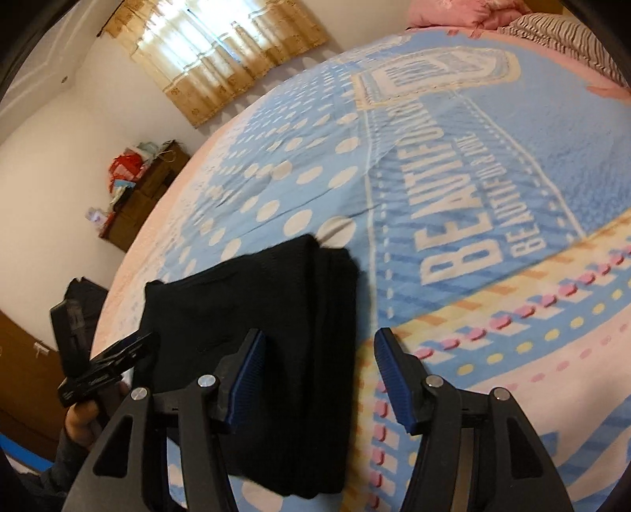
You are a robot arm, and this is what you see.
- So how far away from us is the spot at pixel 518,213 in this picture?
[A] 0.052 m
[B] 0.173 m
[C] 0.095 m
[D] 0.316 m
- C
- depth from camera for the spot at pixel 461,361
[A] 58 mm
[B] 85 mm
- B
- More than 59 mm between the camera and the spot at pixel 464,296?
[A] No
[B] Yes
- B
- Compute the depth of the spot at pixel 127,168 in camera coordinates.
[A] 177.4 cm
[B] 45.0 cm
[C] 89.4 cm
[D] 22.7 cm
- A
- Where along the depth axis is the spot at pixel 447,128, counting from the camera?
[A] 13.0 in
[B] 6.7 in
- B
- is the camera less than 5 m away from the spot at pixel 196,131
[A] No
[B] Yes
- B
